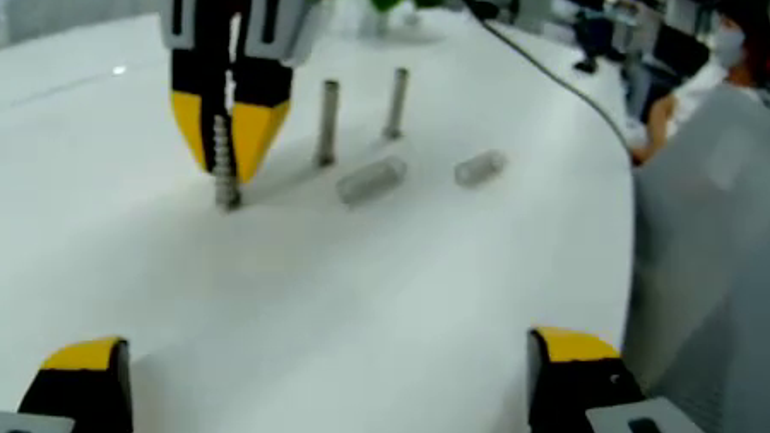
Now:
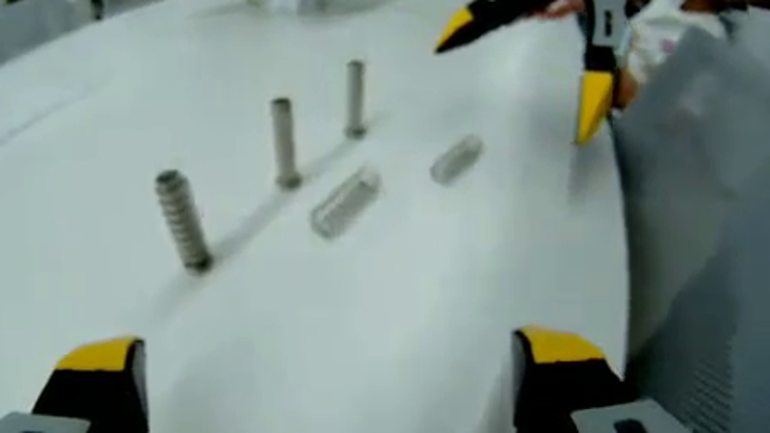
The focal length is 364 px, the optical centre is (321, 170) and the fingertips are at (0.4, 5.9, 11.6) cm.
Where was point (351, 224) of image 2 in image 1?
[374, 200]
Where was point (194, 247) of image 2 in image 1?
[229, 185]
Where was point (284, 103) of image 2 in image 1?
[333, 85]
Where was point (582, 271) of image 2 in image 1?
[589, 285]
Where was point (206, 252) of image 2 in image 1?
[238, 193]
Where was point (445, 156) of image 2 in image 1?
[470, 162]
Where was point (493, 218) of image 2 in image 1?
[508, 220]
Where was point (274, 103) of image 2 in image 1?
[324, 84]
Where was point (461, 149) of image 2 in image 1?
[486, 160]
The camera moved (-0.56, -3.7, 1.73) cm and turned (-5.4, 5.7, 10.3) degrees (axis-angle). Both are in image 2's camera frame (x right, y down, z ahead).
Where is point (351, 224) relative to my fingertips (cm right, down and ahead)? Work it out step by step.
In image 1: (374, 200)
Lens distortion: small
With the camera's turn undone = (374, 200) rotated by (5.4, -5.7, -10.3) degrees = (339, 159)
Parallax in y = 159 - 224 = -65 px
Pixels from centre = 159 - 170 = -11 px
Depth = (focal length * move down - pixels from centre * move ahead) / parallax = (364 * (-3.7) - (-11) * 1.73) / (-65) = (-1346.8 - (-19.03)) / (-65) = -1327.77 / (-65) = 20.4 cm
Right of the camera = (x - centre x) * depth / focal length = (351 - 321) * 20.4 / 364 = 1.7 cm
Down from the camera = (y - centre y) * depth / focal length = (224 - 170) * 20.4 / 364 = 3.0 cm
From the fingertips = (right, down, depth) - fingertips = (1.7, 3.0, 20.4) - (0.4, 5.9, 11.6) = (1.3, -2.9, 8.8) cm
If I closed now, would that point be between the fingertips? no
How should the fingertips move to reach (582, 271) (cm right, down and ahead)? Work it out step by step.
In image 1: (589, 285)
Lens distortion: too large to triangulate
Depth by eye ≈ 16.2 cm
Right of the camera ≈ 14.8 cm
Down from the camera ≈ 5.7 cm
From the fingertips = (right, down, depth) - fingertips = (14.8, 5.7, 16.2) - (0.4, 5.9, 11.6) = (14.4, -0.2, 4.6) cm
If I closed now, would that point be between the fingertips? no
